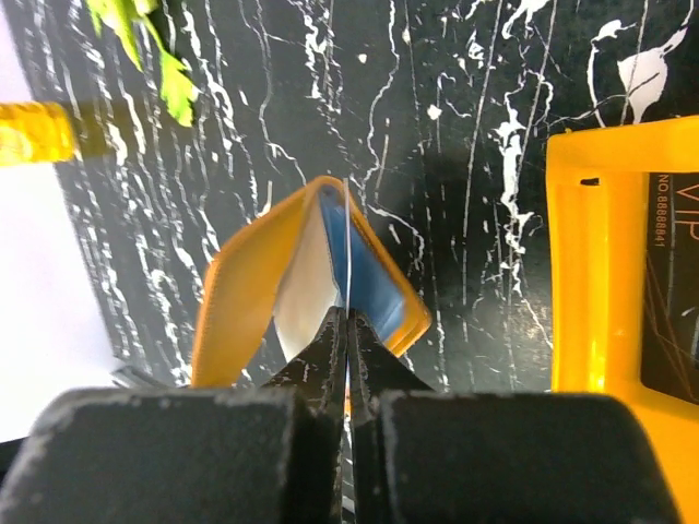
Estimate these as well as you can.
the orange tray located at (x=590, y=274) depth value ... 130 millimeters
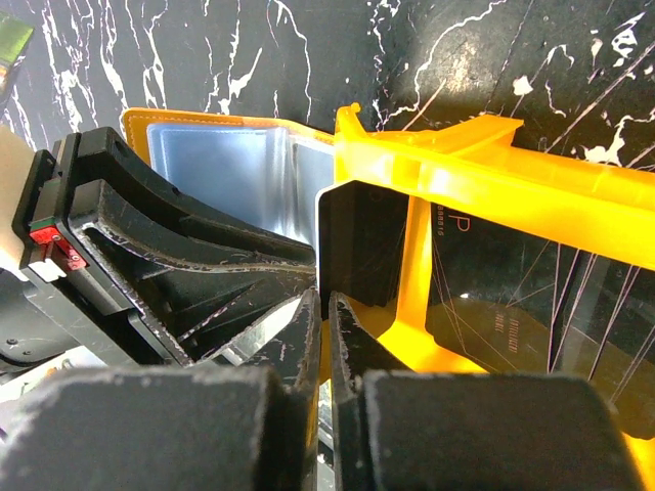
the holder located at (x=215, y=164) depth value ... 210 millimeters
